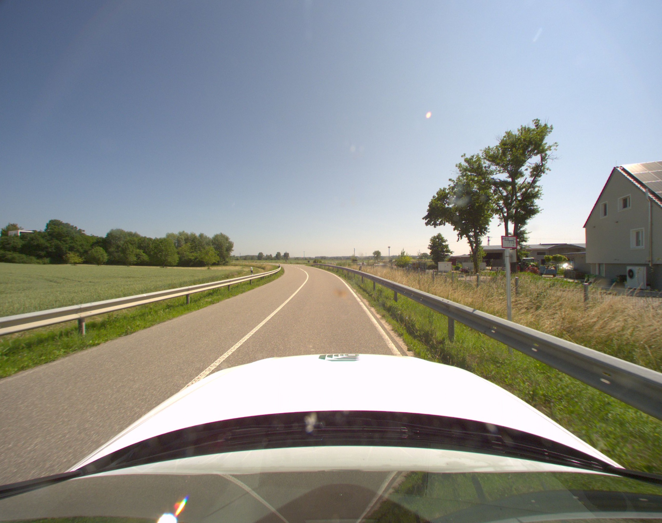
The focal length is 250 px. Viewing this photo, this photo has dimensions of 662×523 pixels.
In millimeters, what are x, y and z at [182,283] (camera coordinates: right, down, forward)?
(-14167, 2113, 22927)

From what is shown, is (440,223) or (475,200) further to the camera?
(440,223)

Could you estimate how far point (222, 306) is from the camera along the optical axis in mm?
9423

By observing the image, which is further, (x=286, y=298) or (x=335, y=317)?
(x=286, y=298)

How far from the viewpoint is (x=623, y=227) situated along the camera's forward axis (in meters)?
21.5

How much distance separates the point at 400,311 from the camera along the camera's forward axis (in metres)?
7.29

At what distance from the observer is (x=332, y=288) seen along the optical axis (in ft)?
46.3

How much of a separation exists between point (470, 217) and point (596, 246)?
14034mm

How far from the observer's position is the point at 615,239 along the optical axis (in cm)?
2250

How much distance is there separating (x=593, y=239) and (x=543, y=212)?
5.25 m

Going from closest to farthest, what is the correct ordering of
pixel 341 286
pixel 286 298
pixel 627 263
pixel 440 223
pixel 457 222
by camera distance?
pixel 286 298 → pixel 341 286 → pixel 627 263 → pixel 457 222 → pixel 440 223

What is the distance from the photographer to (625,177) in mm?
21227

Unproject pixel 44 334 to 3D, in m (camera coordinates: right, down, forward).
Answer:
(-6.09, 1.54, 5.17)

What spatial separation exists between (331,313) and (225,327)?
9.44ft

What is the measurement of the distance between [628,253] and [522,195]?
11.5 m

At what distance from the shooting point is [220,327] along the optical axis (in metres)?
6.03

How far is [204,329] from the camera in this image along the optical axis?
19.7ft

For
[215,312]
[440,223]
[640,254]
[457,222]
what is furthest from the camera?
[440,223]

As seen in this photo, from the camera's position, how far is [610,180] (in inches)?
911

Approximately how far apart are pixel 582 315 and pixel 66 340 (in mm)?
10583

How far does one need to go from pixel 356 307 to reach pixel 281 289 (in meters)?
7.29

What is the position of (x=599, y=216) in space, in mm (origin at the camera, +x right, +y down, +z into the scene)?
(26541, -4321, 24892)

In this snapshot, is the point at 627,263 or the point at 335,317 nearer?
the point at 335,317
